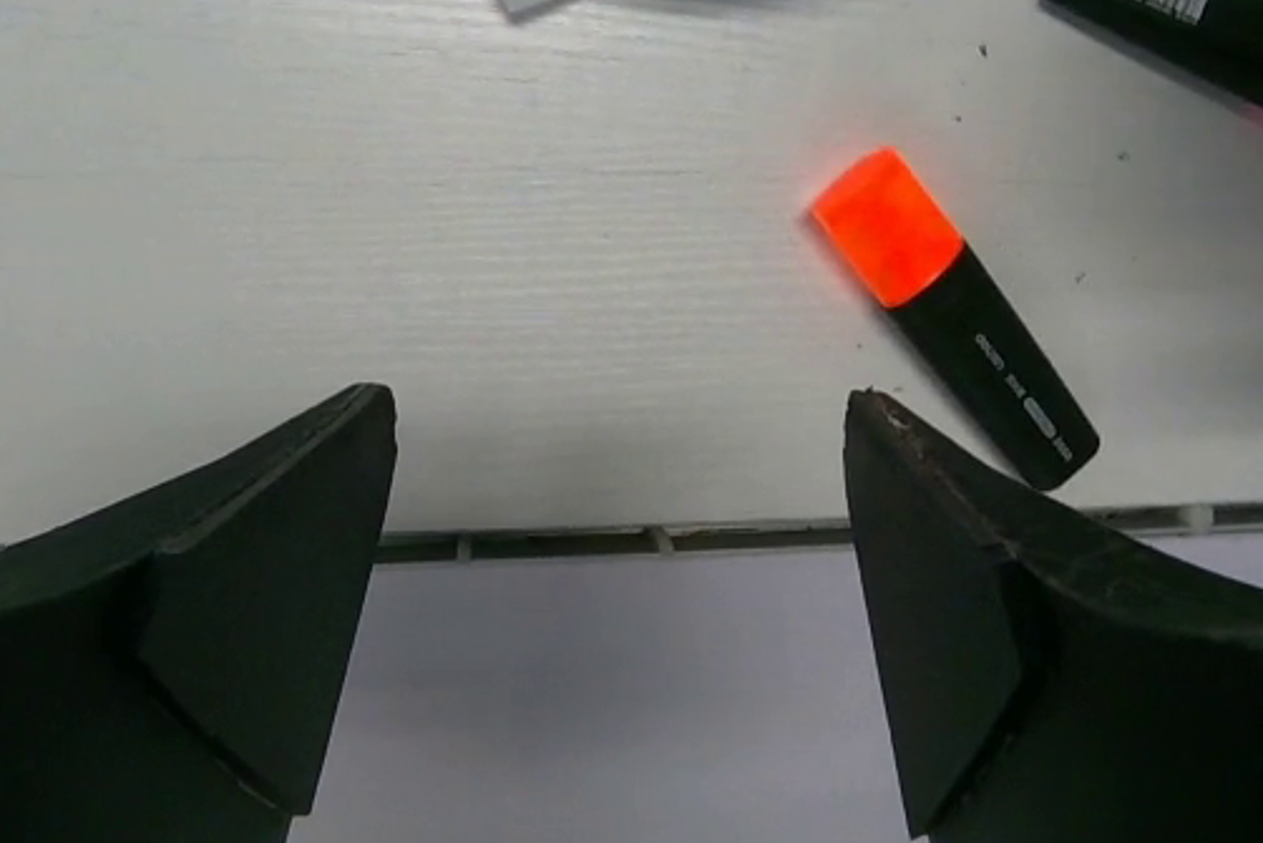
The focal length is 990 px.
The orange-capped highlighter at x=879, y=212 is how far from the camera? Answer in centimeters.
24.7 cm
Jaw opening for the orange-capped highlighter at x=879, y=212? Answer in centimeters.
2.5 cm
